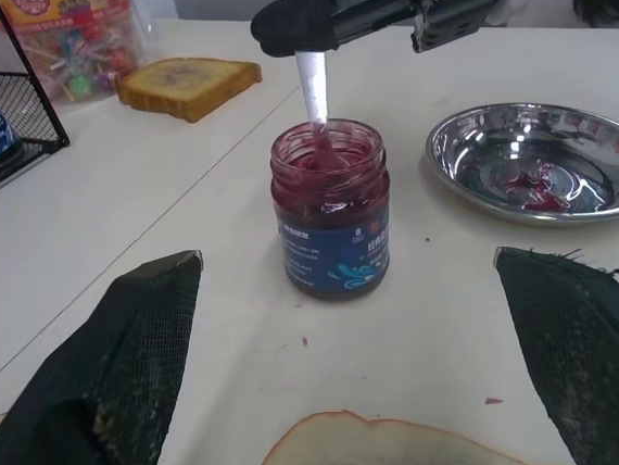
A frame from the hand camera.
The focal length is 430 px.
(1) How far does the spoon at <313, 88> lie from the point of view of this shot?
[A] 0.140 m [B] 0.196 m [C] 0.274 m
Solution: [B] 0.196 m
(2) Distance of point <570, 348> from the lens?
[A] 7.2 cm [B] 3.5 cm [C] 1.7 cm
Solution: [A] 7.2 cm
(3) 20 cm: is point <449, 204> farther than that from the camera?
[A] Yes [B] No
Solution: [A] Yes
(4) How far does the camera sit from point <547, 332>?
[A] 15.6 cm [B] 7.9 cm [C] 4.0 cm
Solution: [B] 7.9 cm
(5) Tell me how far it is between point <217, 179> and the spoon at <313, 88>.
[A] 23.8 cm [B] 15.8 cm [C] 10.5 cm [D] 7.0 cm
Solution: [B] 15.8 cm
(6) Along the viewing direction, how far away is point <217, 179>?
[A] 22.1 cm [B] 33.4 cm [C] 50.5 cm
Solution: [B] 33.4 cm
